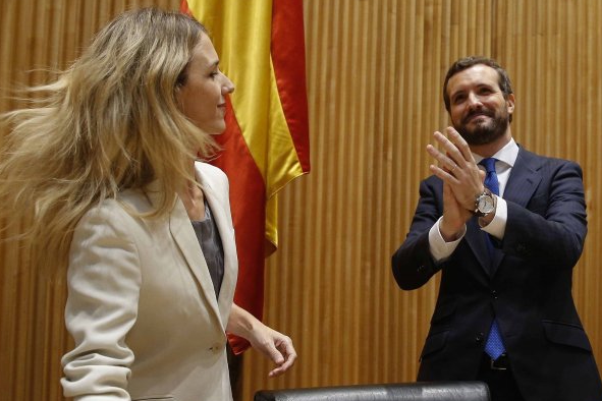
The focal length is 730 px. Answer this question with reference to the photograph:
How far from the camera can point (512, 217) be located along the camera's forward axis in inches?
73.3

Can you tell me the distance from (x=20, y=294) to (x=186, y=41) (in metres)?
1.52

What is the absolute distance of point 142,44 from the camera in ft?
4.50

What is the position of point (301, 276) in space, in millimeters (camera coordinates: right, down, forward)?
(0, 304, 2921)

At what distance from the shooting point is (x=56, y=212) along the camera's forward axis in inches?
49.7

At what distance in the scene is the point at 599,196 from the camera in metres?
3.21

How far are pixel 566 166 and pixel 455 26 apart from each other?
1.24 m

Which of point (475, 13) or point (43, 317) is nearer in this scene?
point (43, 317)

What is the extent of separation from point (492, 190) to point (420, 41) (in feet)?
3.99

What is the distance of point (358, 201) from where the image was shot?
300 cm

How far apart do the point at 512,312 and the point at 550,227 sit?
9.8 inches

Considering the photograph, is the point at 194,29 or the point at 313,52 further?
the point at 313,52

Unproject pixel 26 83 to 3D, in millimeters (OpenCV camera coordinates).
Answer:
(-987, -420, 2629)

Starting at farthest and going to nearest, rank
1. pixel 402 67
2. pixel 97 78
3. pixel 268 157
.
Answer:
pixel 402 67 > pixel 268 157 > pixel 97 78

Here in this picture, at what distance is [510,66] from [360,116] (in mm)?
735

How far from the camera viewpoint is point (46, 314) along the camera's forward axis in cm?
259

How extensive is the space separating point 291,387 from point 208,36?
177 centimetres

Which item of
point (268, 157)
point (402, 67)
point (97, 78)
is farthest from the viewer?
point (402, 67)

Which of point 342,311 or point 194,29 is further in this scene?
point 342,311

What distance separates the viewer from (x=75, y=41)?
268 centimetres

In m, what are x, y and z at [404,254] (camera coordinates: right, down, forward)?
(0.29, 0.15, 2.02)

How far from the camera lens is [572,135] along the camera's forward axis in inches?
126

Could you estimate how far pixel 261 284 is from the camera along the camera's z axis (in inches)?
99.1
